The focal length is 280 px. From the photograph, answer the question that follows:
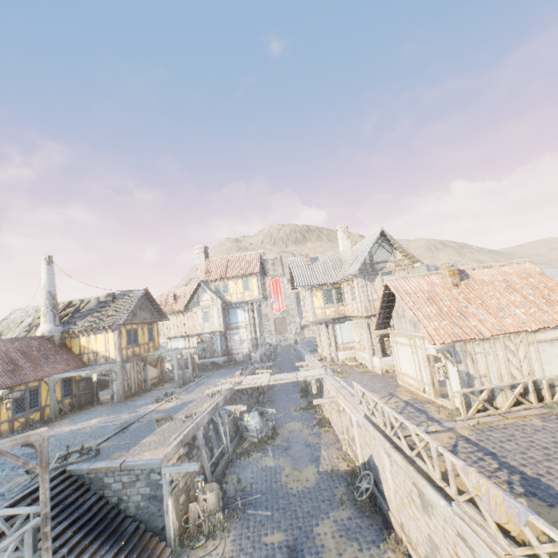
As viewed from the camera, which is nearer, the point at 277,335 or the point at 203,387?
the point at 203,387

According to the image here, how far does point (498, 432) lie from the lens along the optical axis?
953 centimetres

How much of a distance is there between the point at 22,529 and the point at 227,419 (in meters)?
13.4

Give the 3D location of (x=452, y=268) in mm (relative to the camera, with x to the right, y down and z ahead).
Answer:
(8534, -537, 13758)

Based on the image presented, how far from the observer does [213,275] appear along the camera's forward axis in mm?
33000

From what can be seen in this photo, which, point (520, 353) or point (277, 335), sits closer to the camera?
point (520, 353)

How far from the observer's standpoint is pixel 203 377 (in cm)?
2636

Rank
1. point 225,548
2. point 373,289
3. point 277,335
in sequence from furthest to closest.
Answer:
point 277,335 → point 373,289 → point 225,548

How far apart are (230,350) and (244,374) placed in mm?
7666

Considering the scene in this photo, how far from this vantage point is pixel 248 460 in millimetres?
16422

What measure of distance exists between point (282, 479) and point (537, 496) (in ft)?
35.6

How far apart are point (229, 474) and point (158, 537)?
5081 millimetres

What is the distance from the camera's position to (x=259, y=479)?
47.4 ft

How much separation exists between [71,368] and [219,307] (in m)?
14.6

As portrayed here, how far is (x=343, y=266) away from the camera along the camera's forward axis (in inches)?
987

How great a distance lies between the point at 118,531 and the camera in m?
10.2

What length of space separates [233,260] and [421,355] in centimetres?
2506

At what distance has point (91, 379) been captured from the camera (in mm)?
21672

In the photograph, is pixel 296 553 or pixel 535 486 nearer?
pixel 535 486

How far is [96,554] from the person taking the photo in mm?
9250

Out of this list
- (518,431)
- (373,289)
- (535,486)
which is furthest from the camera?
(373,289)

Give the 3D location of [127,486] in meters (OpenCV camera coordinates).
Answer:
(-5.96, 8.19, 10.98)

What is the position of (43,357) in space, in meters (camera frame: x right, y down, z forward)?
(-16.79, 5.62, 19.86)
